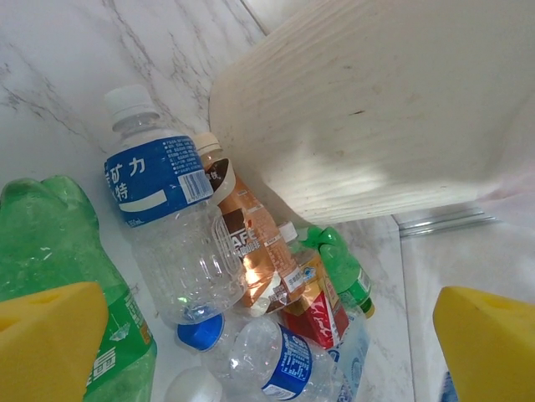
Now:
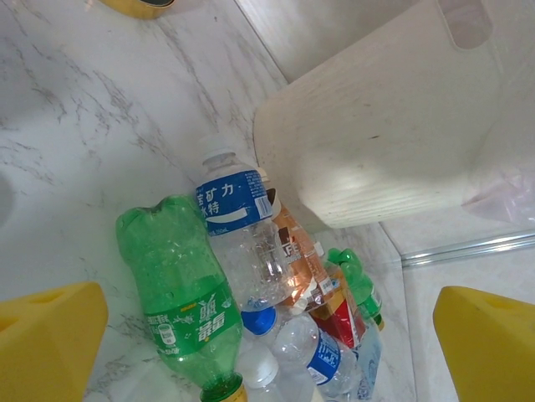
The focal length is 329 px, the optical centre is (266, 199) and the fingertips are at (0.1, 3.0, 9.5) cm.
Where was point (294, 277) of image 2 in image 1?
[251, 272]
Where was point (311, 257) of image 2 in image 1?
[273, 245]
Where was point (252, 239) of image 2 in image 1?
[178, 232]
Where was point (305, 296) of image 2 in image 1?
[267, 294]
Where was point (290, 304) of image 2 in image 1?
[248, 305]
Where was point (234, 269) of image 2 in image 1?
[155, 273]
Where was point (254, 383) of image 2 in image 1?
out of view
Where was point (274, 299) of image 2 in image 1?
[218, 306]
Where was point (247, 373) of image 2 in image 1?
out of view
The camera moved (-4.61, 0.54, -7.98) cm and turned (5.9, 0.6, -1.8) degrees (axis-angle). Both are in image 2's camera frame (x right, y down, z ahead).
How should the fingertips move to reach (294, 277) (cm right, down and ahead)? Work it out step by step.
Same point in image 1: (251, 272)
Lens distortion: small
With the camera's turn undone = (251, 272) rotated by (-5.9, -0.6, 1.8) degrees = (244, 308)
Disparity in x = 244 - 294 = -50 px
Pixels from centre = 244 - 266 = -22 px
Depth = (focal length × move right - pixels from centre × move ahead) / disparity = (329 × (-4.61) - (-22) × (-7.98)) / (-50) = (-1516.69 - 175.56) / (-50) = -1692.25 / (-50) = 33.8 cm
Right of the camera = (x - centre x) × depth / focal length = (294 - 266) × 33.8 / 329 = 2.9 cm
Down from the camera = (y - centre y) × depth / focal length = (277 - 199) × 33.8 / 329 = 8.0 cm
From the fingertips = (right, down, depth) - fingertips = (2.9, 8.0, 33.8) - (0.1, 3.0, 9.5) = (2.8, 5.0, 24.3) cm
Would closing now pinch that exact spot? no
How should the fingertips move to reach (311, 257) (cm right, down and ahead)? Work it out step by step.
Same point in image 1: (273, 245)
Lens distortion: small
With the camera's turn undone = (273, 245) rotated by (-5.9, -0.6, 1.8) degrees = (268, 280)
Disparity in x = 268 - 311 = -43 px
Pixels from centre = 268 - 266 = 2 px
Depth = (focal length × move right - pixels from centre × move ahead) / disparity = (329 × (-4.61) - 2 × (-7.98)) / (-43) = (-1516.69 - (-15.96)) / (-43) = -1500.73 / (-43) = 34.9 cm
Right of the camera = (x - centre x) × depth / focal length = (311 - 266) × 34.9 / 329 = 4.8 cm
Down from the camera = (y - centre y) × depth / focal length = (257 - 199) × 34.9 / 329 = 6.2 cm
From the fingertips = (right, down, depth) - fingertips = (4.8, 6.2, 34.9) - (0.1, 3.0, 9.5) = (4.7, 3.2, 25.4) cm
Would closing now pinch that exact spot? no
